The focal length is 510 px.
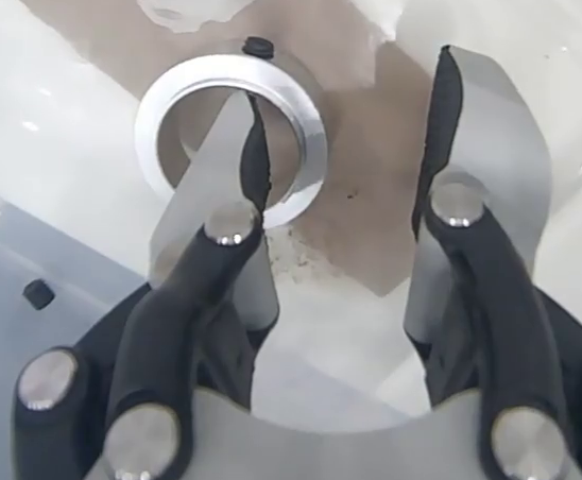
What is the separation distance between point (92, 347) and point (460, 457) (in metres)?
0.053

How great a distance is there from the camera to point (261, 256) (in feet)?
0.295

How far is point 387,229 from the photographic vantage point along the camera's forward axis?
6.07 inches

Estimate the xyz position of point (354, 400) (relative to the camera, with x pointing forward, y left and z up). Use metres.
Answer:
(0.196, -0.023, -0.055)

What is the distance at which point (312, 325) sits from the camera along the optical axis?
0.179 metres

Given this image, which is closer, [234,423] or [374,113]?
[234,423]

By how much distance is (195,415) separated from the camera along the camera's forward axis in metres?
0.071

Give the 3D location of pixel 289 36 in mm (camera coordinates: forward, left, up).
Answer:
(124, 1, 51)

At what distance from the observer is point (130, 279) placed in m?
0.176

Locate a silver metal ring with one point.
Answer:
(148, 138)

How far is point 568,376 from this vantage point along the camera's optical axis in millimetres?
74

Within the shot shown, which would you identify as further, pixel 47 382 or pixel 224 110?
pixel 224 110

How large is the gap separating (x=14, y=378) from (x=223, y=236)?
157 mm

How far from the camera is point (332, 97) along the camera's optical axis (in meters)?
0.132

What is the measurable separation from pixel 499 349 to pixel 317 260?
0.096m

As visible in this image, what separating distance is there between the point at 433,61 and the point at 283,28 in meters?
0.040

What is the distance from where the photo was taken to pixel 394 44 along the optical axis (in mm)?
122

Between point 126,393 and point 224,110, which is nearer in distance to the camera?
point 126,393
